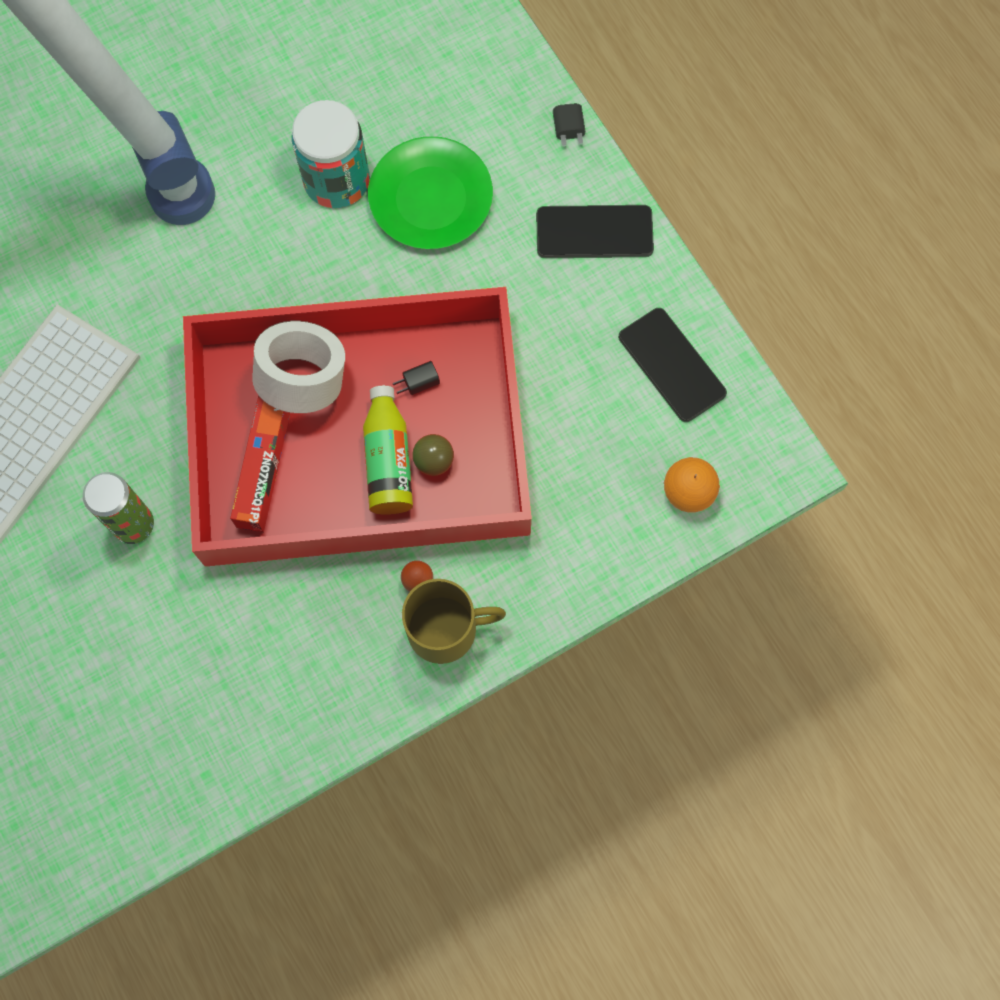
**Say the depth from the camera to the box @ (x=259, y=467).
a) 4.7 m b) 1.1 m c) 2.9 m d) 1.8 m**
d) 1.8 m

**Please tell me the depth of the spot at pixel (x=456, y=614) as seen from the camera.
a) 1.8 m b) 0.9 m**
a) 1.8 m

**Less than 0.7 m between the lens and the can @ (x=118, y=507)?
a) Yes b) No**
b) No

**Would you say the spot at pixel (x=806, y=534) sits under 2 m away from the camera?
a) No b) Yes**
a) No

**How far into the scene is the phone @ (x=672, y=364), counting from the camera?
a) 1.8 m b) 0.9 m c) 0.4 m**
a) 1.8 m

